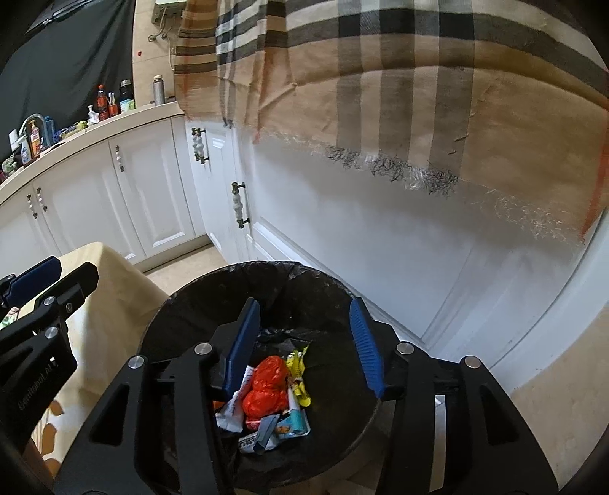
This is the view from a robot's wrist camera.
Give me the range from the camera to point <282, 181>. 14.7 inches
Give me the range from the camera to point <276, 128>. 8.6 inches
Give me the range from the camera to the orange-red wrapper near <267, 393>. 9.6 inches
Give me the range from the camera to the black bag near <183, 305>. 10.7 inches
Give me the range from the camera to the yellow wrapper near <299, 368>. 11.2 inches
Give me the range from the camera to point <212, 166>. 26.1 inches
